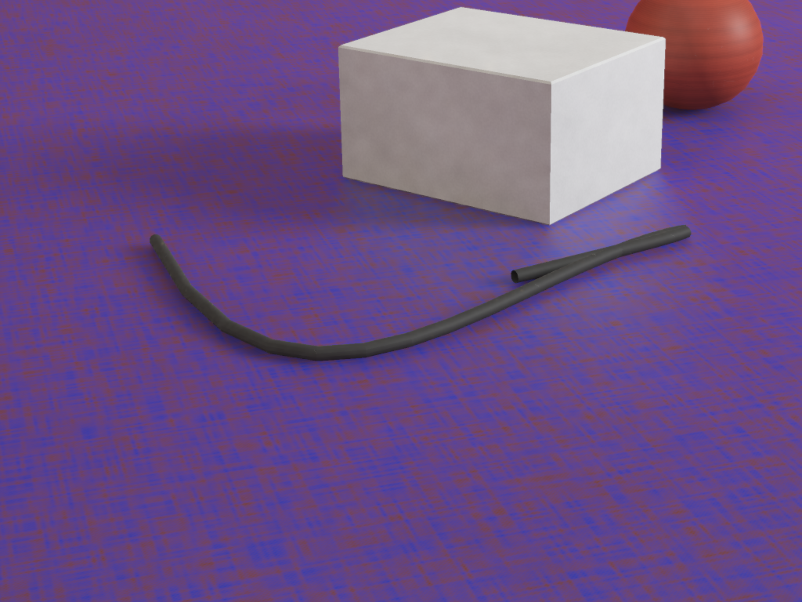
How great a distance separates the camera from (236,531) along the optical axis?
16.49 inches

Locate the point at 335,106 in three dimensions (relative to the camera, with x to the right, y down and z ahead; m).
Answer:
(-0.030, -0.089, 0.772)

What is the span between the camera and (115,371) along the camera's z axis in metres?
0.51

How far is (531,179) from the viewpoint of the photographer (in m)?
0.62

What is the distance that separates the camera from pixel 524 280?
56.7 cm

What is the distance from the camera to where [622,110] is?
25.25 inches

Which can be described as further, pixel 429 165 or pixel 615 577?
pixel 429 165

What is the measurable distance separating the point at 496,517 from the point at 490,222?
0.22 meters

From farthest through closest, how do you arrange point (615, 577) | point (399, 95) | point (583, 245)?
point (399, 95) → point (583, 245) → point (615, 577)

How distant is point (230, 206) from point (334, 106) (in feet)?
0.46

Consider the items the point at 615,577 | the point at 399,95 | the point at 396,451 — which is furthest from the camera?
the point at 399,95

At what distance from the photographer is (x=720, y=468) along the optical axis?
1.456ft

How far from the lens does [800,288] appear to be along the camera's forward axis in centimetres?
55.8

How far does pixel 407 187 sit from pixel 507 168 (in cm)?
5.0

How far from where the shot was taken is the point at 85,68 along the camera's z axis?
2.777 feet

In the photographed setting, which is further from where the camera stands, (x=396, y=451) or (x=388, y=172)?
(x=388, y=172)

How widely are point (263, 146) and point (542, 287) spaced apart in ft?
0.66

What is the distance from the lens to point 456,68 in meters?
0.62

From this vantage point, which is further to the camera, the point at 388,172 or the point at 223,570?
the point at 388,172

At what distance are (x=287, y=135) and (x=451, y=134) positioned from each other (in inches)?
4.72

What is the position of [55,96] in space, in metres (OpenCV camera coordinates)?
(-0.164, -0.097, 0.798)

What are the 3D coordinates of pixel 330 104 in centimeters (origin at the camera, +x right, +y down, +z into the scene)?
(-3.3, -9.1, 77.6)

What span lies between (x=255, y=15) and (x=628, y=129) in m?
0.36
